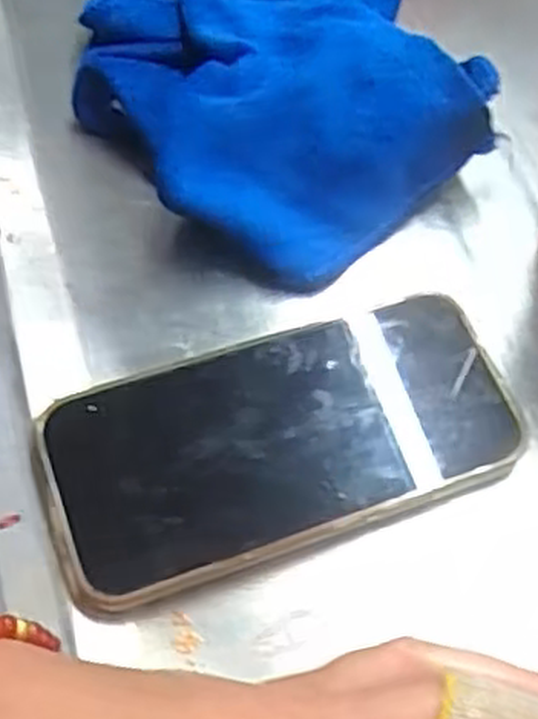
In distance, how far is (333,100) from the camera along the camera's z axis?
345 mm

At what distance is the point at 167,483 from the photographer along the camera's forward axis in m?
0.295

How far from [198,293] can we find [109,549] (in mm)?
110

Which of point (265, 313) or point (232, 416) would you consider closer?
point (232, 416)

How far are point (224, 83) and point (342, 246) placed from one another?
74 millimetres

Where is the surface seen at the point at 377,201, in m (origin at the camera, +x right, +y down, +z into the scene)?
(0.043, -0.061, 0.353)

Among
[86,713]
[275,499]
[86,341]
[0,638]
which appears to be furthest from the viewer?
[86,341]

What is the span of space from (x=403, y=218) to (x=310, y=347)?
7.5cm

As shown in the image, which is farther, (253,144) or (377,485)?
(253,144)

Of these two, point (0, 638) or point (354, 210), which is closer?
point (0, 638)

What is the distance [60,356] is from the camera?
0.329m

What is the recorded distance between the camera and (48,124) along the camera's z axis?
397 millimetres

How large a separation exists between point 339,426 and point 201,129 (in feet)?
0.405

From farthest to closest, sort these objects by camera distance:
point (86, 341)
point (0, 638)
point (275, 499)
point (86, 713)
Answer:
point (86, 341), point (275, 499), point (0, 638), point (86, 713)

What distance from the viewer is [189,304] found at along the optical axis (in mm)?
346

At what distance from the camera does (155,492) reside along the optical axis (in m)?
0.293

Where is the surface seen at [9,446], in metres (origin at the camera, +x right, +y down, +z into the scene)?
(-0.088, 0.030, 0.310)

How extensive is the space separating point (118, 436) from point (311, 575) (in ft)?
0.264

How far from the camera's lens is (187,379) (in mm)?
319

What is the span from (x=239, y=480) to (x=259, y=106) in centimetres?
14.2

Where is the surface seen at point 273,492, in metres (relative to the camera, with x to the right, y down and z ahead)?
(0.002, 0.044, 0.293)

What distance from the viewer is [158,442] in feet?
0.995

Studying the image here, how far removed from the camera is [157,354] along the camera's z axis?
13.11 inches
